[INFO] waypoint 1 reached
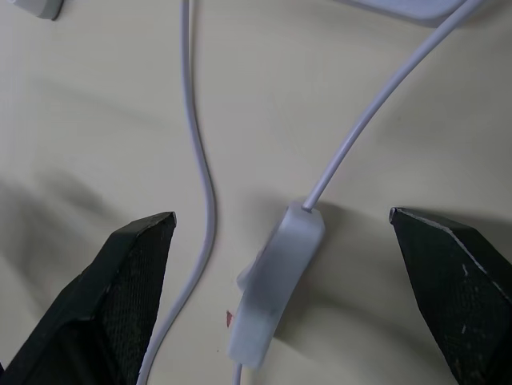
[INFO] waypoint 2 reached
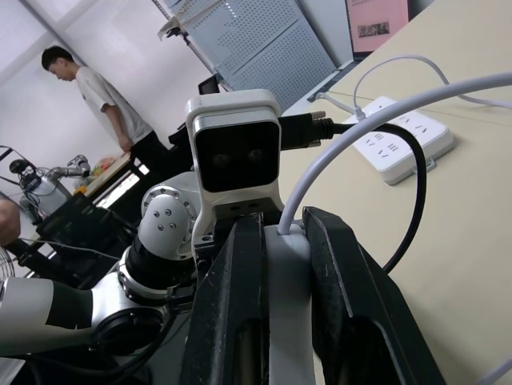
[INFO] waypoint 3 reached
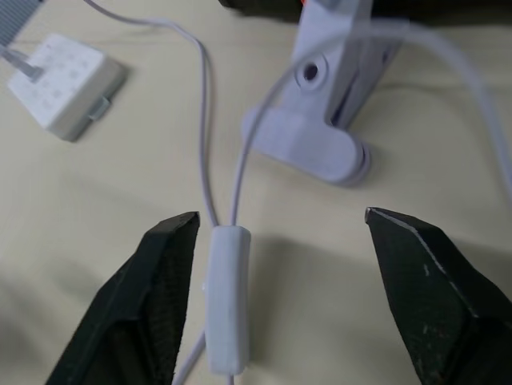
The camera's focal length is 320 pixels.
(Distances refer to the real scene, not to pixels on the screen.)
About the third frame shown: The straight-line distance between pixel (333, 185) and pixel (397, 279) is 88 mm.
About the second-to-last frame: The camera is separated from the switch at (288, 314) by 86 mm.
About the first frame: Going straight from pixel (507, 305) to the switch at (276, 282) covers 64 mm.
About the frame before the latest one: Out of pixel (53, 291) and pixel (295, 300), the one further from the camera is pixel (53, 291).
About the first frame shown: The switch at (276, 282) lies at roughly 108 mm from the camera.
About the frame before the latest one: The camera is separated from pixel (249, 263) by 68 mm.
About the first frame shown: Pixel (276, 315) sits 109 mm from the camera.
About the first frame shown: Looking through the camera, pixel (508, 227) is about 95 mm away.
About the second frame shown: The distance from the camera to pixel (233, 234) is 79 mm.
